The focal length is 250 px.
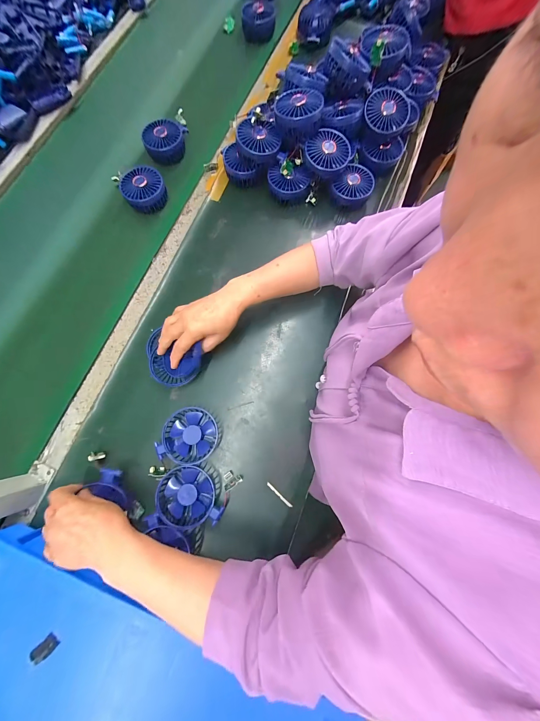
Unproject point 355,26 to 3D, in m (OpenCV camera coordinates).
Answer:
(0.217, -0.844, 0.627)

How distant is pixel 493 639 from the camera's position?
0.414ft

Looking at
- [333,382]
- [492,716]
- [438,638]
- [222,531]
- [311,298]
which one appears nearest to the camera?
[492,716]

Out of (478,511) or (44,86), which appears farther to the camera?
(44,86)

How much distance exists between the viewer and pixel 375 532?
0.206 m

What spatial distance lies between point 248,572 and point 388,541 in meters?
0.191

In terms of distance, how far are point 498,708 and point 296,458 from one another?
31.8cm

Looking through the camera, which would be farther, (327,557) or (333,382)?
(333,382)

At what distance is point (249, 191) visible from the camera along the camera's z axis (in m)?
0.550

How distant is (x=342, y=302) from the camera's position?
0.475 meters

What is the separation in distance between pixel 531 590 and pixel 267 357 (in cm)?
39.2

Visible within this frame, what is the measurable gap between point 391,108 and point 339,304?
0.394 meters

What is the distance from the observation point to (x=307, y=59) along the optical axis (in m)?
0.644

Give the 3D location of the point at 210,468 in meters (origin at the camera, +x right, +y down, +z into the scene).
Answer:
(-0.101, 0.185, 0.422)

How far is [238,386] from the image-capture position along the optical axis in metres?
0.455

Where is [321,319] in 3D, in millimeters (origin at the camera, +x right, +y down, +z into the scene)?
(101, -80, 482)

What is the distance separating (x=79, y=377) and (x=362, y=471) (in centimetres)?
55.7

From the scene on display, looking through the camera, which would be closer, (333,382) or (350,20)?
(333,382)

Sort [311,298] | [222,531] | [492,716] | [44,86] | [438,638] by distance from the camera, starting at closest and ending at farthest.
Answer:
1. [492,716]
2. [438,638]
3. [222,531]
4. [311,298]
5. [44,86]

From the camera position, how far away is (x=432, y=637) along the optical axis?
14.3 cm

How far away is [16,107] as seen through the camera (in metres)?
0.535

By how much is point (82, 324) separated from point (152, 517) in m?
0.414

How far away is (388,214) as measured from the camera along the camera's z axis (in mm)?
335
